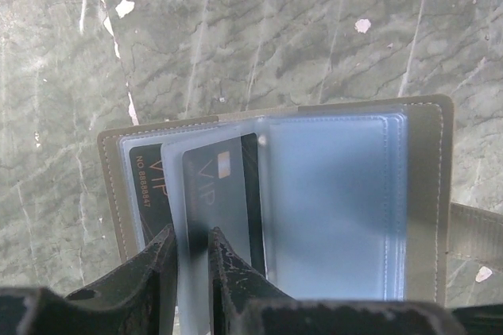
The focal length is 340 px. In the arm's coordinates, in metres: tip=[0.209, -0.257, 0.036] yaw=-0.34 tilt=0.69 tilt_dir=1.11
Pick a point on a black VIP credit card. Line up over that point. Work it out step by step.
Black VIP credit card: at (226, 186)
Spot straight below the gripper: (194, 232)
Offset right in the image ≈ 0.015 m
Offset up in the image ≈ 0.019 m
Image right, in the arm's axes = (cos(yaw), sin(yaw)) = (cos(-0.34), sin(-0.34)) = (0.943, -0.333)
Image up, in the arm's axes = (-sin(yaw), cos(yaw)) = (0.333, 0.943)
Move = offset right × image right + offset up × image up = 0.015 × (0.943, -0.333) + 0.019 × (0.333, 0.943) = (0.020, 0.013) m
Goal = tip + move = (0.209, -0.257) + (0.020, 0.013) = (0.229, -0.244) m
Length of the move = √(0.020² + 0.013²) = 0.024 m
Lined up before moving (within 0.02 m)? 0.024 ≥ 0.02, so no
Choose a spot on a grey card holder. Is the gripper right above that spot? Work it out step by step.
Grey card holder: at (441, 198)
Spot straight below the gripper: (194, 232)
Offset right in the image ≈ 0.088 m
Offset up in the image ≈ 0.021 m
Image right, in the arm's axes = (cos(yaw), sin(yaw)) = (cos(-0.34), sin(-0.34)) = (0.943, -0.333)
Image up, in the arm's axes = (-sin(yaw), cos(yaw)) = (0.333, 0.943)
Move = offset right × image right + offset up × image up = 0.088 × (0.943, -0.333) + 0.021 × (0.333, 0.943) = (0.090, -0.010) m
Goal = tip + move = (0.209, -0.257) + (0.090, -0.010) = (0.299, -0.267) m
Length of the move = √(0.090² + (-0.010)²) = 0.091 m
Lined up (within 0.02 m)? 0.091 ≥ 0.02, so no
